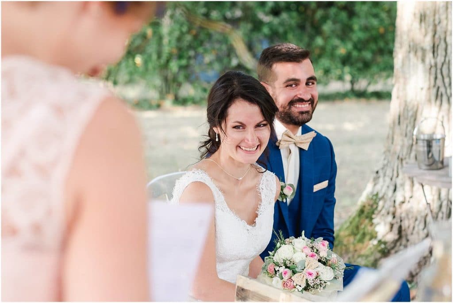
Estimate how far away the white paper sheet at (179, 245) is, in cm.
112.3
